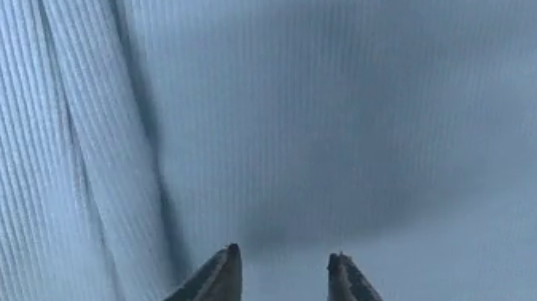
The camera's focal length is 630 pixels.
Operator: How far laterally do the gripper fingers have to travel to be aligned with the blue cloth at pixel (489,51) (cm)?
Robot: 5.1 centimeters right
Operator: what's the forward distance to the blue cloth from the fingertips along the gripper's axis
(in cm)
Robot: 4.7 centimeters
